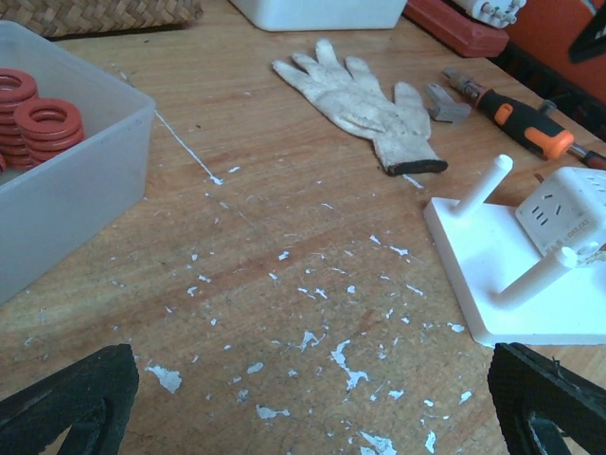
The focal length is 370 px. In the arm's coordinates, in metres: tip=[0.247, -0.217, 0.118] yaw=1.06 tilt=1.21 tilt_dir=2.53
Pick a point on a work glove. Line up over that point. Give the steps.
Work glove: pixel (347, 95)
Spot straight below the gripper: (254, 453)
Gap right in the picture ~ 0.059 m
Gap up in the picture ~ 0.332 m
Picture right, in the arm's axes = (cos(yaw), sin(yaw)) = (cos(1.06), sin(1.06)) = (0.489, 0.872)
Picture up, in the arm's axes = (-sin(yaw), cos(yaw)) = (-0.872, 0.489)
Move = gap right * picture right + gap up * picture up = 0.059 * (0.489, 0.872) + 0.332 * (-0.872, 0.489) = (-0.261, 0.214) m
Goal = tip + move = (0.247, -0.217) + (-0.261, 0.214) = (-0.014, -0.003) m
Distance to move = sqrt((-0.261)**2 + 0.214**2) = 0.338 m
Lined up before the move (within 0.02 m)? 0.338 >= 0.02, so no
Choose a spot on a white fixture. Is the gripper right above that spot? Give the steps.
White fixture: pixel (518, 294)
Spot straight below the gripper: (254, 453)
Gap right in the picture ~ 0.152 m
Gap up in the picture ~ 0.090 m
Picture right, in the arm's axes = (cos(yaw), sin(yaw)) = (cos(1.06), sin(1.06)) = (0.489, 0.872)
Picture up, in the arm's axes = (-sin(yaw), cos(yaw)) = (-0.872, 0.489)
Move = gap right * picture right + gap up * picture up = 0.152 * (0.489, 0.872) + 0.090 * (-0.872, 0.489) = (-0.004, 0.177) m
Goal = tip + move = (0.247, -0.217) + (-0.004, 0.177) = (0.243, -0.040) m
Distance to move = sqrt((-0.004)**2 + 0.177**2) = 0.177 m
Lined up (within 0.02 m)? 0.177 >= 0.02, so no
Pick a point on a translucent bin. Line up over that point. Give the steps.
Translucent bin: pixel (55, 204)
Spot straight below the gripper: (254, 453)
Gap right in the picture ~ -0.109 m
Gap up in the picture ~ 0.082 m
Picture right, in the arm's axes = (cos(yaw), sin(yaw)) = (cos(1.06), sin(1.06)) = (0.489, 0.872)
Picture up, in the arm's axes = (-sin(yaw), cos(yaw)) = (-0.872, 0.489)
Move = gap right * picture right + gap up * picture up = -0.109 * (0.489, 0.872) + 0.082 * (-0.872, 0.489) = (-0.125, -0.055) m
Goal = tip + move = (0.247, -0.217) + (-0.125, -0.055) = (0.122, -0.272) m
Distance to move = sqrt((-0.125)**2 + (-0.055)**2) = 0.137 m
Lined up before the move (within 0.02 m)? 0.137 >= 0.02, so no
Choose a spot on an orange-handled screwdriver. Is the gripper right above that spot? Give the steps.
Orange-handled screwdriver: pixel (523, 122)
Spot straight below the gripper: (254, 453)
Gap right in the picture ~ 0.269 m
Gap up in the picture ~ 0.343 m
Picture right, in the arm's axes = (cos(yaw), sin(yaw)) = (cos(1.06), sin(1.06)) = (0.489, 0.872)
Picture up, in the arm's axes = (-sin(yaw), cos(yaw)) = (-0.872, 0.489)
Move = gap right * picture right + gap up * picture up = 0.269 * (0.489, 0.872) + 0.343 * (-0.872, 0.489) = (-0.168, 0.402) m
Goal = tip + move = (0.247, -0.217) + (-0.168, 0.402) = (0.079, 0.185) m
Distance to move = sqrt((-0.168)**2 + 0.402**2) = 0.436 m
Lined up (within 0.02 m)? 0.436 >= 0.02, so no
